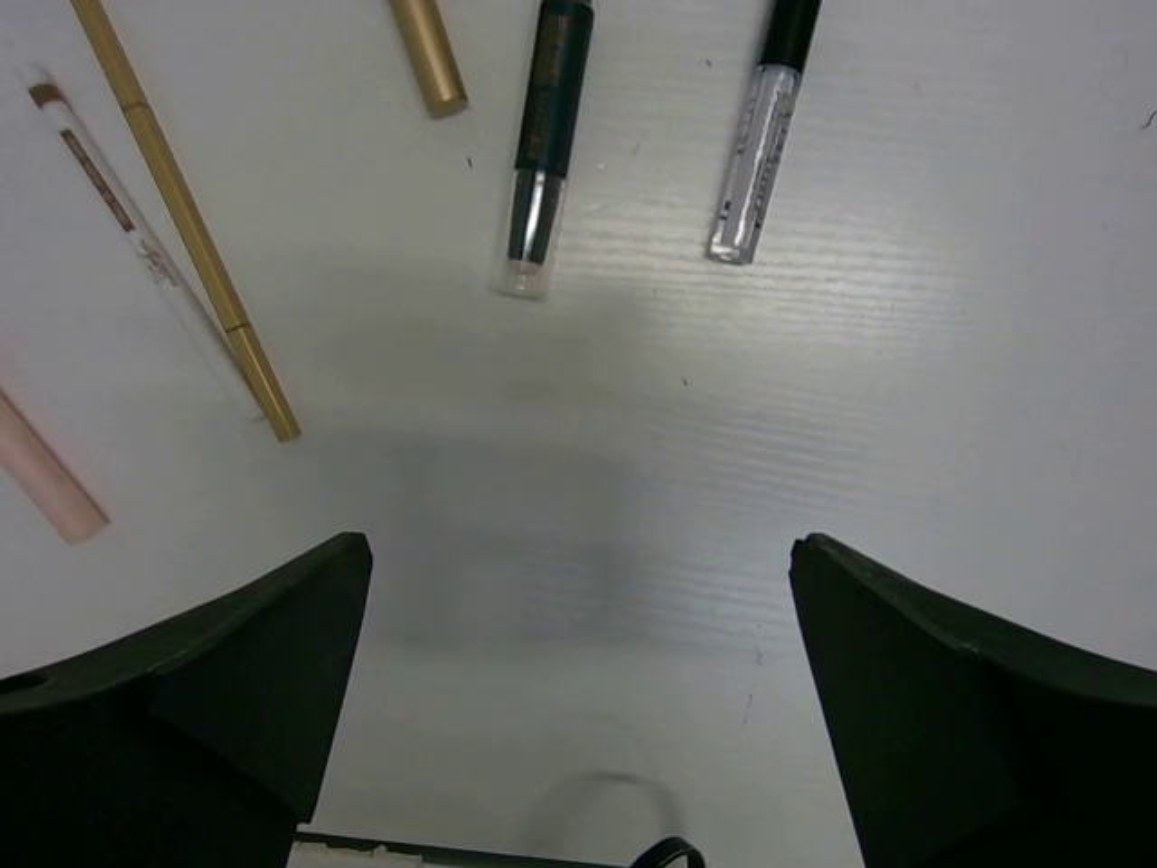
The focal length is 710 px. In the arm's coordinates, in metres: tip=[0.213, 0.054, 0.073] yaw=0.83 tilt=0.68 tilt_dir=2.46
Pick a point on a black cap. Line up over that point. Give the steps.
Black cap: at (785, 31)
Going straight down, the gripper lands at: (594, 460)
Gap right in the picture ≈ 0.056 m
Gap up in the picture ≈ 0.128 m
Picture right, in the arm's axes = (cos(yaw), sin(yaw)) = (cos(0.83), sin(0.83)) = (0.675, 0.738)
Picture up, in the arm's axes = (-sin(yaw), cos(yaw)) = (-0.738, 0.675)
Move = gap right × picture right + gap up × picture up = 0.056 × (0.675, 0.738) + 0.128 × (-0.738, 0.675) = (-0.057, 0.128) m
Target = tip + move = (0.213, 0.054) + (-0.057, 0.128) = (0.156, 0.182) m
Distance to move = √((-0.057)² + 0.128²) = 0.140 m
Lined up already (within 0.02 m)? 0.140 ≥ 0.02, so no
